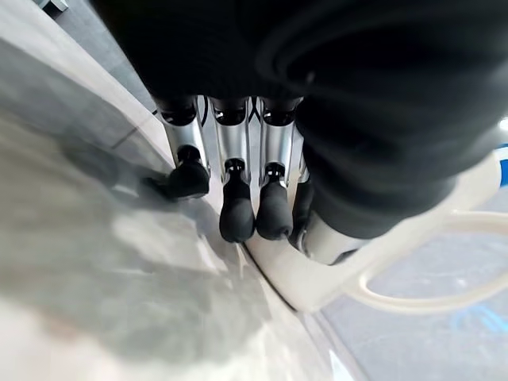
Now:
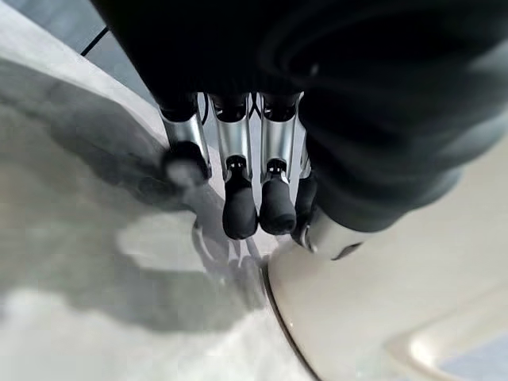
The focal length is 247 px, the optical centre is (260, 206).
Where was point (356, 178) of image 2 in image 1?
on the gripper
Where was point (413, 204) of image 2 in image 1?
on the gripper
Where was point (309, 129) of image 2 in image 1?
on the gripper
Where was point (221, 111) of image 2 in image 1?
on the gripper
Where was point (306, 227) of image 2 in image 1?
on the gripper
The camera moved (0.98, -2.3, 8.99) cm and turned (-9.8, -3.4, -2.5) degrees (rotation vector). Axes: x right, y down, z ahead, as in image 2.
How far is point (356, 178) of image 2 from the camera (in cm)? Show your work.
Same point in image 1: it moves with the camera, so can't triangulate
Depth by eye: about 7.1 cm
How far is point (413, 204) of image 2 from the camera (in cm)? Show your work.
Same point in image 1: it moves with the camera, so can't triangulate
Depth by eye: about 7.2 cm
